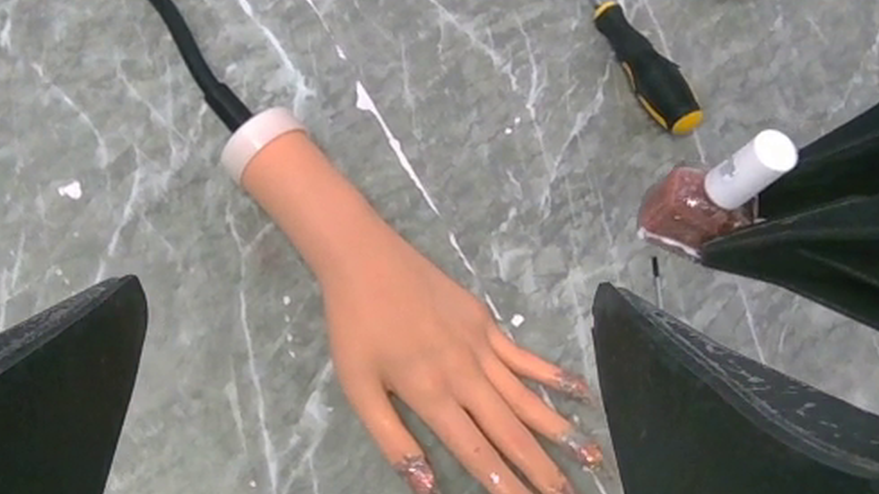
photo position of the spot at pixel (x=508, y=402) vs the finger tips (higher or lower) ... lower
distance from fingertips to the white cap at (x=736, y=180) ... 17.0 cm
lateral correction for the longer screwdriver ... 16.7 cm to the right
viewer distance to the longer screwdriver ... 48.1 cm
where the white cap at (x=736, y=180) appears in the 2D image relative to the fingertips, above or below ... above
